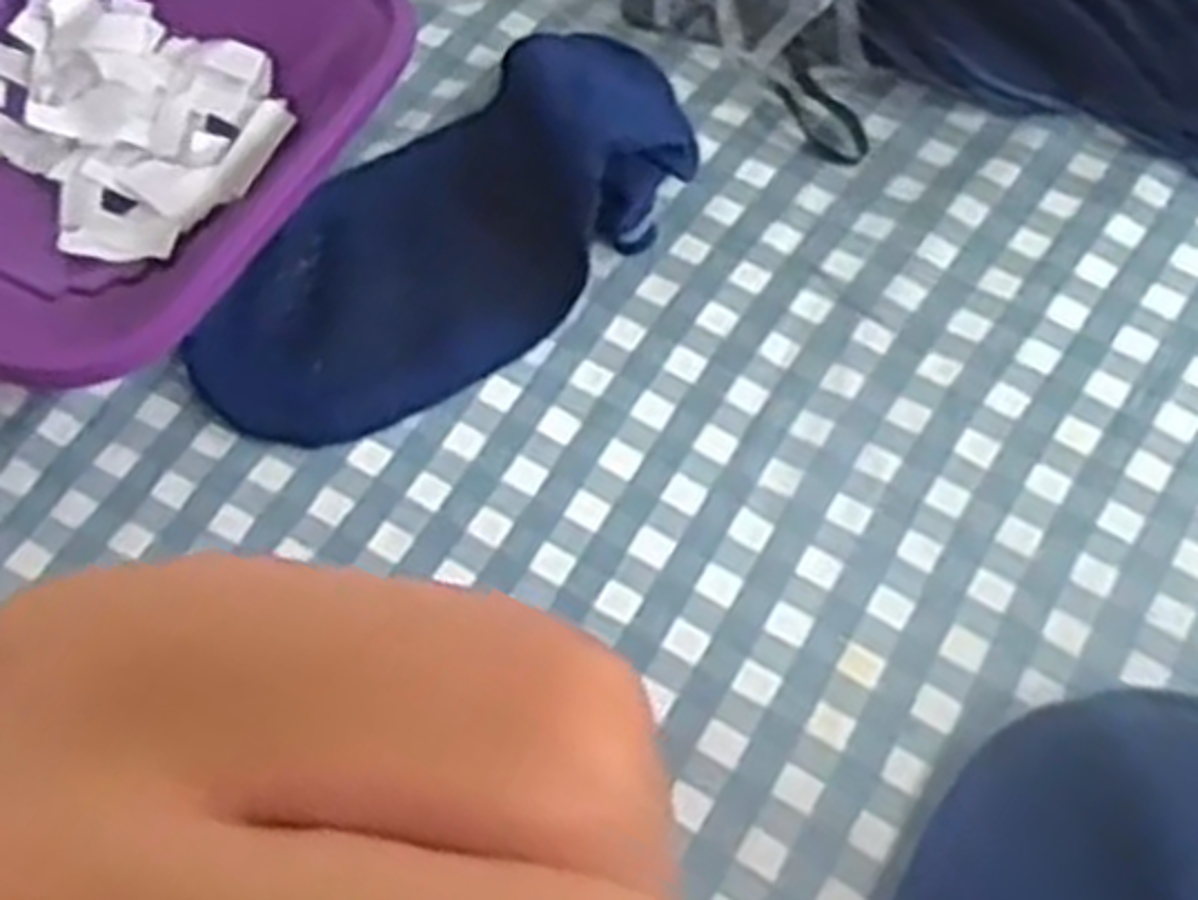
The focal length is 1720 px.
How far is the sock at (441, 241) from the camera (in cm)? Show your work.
Opposite edges: (212, 412), (667, 78)
True span ≈ 16.6 cm
Span in pixels = √((667 − 212)² + (412 − 78)²) = 564 px
Distance from the camera = focal length × true span / span in pixels = 1720 × 16.6 / 564 = 50.6 cm
